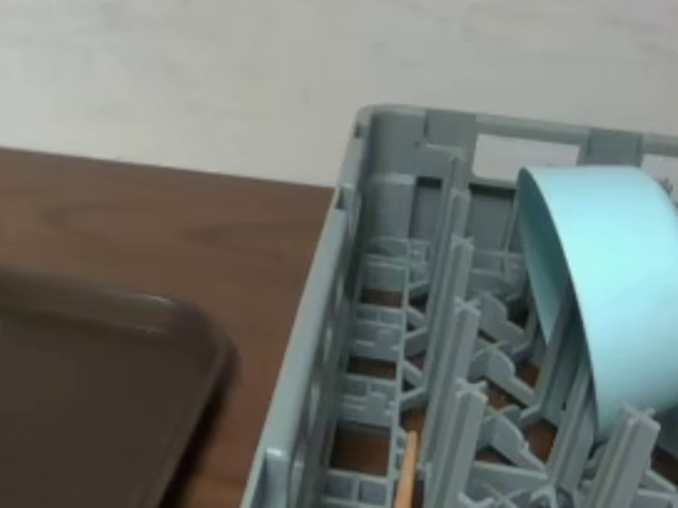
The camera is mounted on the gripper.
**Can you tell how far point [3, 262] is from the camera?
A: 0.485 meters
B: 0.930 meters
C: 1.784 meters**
A

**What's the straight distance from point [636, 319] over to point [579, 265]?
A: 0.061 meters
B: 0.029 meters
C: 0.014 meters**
B

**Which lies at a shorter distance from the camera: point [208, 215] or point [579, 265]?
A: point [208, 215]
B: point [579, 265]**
B

